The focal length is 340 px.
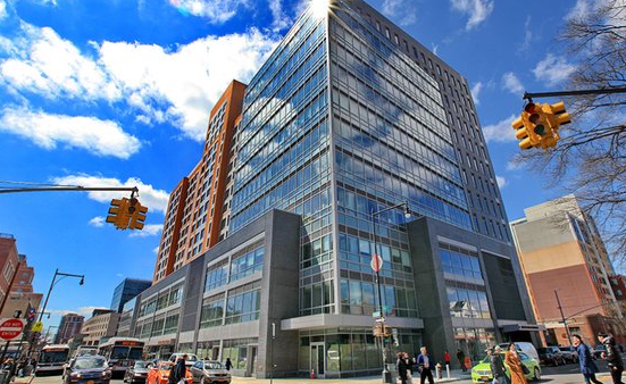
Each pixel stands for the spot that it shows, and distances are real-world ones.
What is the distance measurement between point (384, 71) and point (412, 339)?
1234 inches

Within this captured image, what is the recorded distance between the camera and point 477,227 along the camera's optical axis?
44.3m

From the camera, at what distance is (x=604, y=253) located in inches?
488

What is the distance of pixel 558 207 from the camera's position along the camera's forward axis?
42.0 ft

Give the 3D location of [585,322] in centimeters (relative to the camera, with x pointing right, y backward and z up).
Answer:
(5543, -6697, -2643)

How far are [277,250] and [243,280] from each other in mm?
5798

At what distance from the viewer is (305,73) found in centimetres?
3891

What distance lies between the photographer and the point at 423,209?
1458 inches

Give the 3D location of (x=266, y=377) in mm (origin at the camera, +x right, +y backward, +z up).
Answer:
(-3507, -25122, -13993)

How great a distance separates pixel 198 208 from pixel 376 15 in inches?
1883

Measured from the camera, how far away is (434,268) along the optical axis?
30.7 metres

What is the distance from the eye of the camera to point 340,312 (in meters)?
24.6

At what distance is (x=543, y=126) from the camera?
6757mm

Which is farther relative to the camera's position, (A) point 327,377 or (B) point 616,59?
(A) point 327,377

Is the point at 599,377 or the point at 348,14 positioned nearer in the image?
the point at 599,377

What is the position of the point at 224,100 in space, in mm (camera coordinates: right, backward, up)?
(-19219, -73524, 19853)

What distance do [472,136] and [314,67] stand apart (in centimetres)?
3223

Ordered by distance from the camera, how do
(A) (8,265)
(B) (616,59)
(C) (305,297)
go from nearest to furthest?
(B) (616,59), (C) (305,297), (A) (8,265)

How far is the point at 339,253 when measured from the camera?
27.0 meters

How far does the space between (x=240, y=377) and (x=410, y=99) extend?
3776 centimetres

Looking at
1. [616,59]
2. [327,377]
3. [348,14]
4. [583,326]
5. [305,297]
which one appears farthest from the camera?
[583,326]

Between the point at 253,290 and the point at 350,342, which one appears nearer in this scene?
the point at 350,342

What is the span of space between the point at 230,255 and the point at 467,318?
82.7ft
